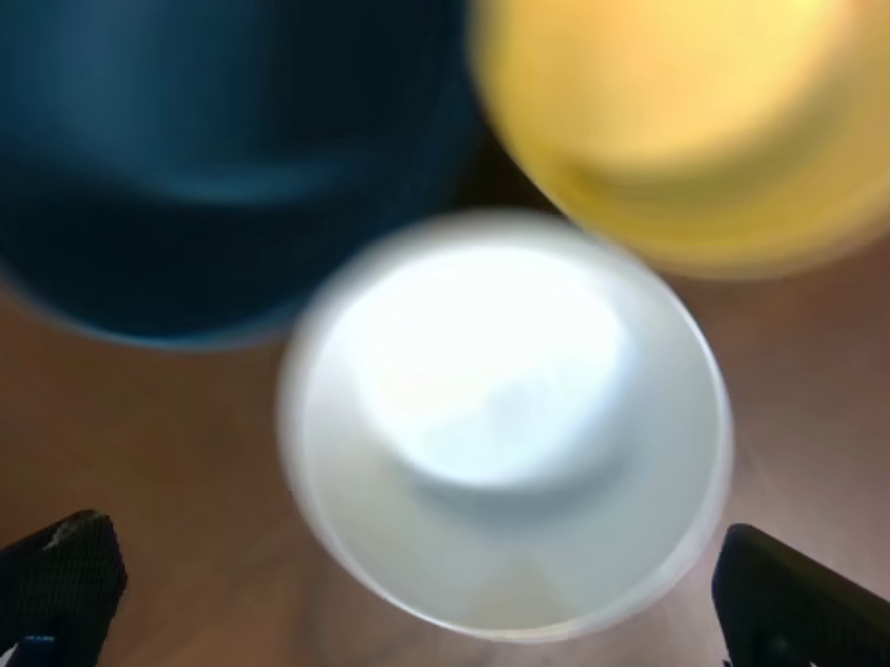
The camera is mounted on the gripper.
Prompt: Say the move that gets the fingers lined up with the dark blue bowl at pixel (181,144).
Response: Needs 8.5 cm to the left and 4.3 cm up to point at the dark blue bowl at pixel (181,144).

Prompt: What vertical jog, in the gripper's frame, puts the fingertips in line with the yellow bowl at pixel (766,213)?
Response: The TCP, moving up or down in the tool frame to center on the yellow bowl at pixel (766,213), needs to go 2.8 cm up.

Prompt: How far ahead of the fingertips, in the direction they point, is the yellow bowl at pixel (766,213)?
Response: Around 11.9 cm forward.

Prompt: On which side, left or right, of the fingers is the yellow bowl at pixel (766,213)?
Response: It's right for the yellow bowl at pixel (766,213).

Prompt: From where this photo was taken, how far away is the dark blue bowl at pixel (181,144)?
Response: That's 22.9 cm.

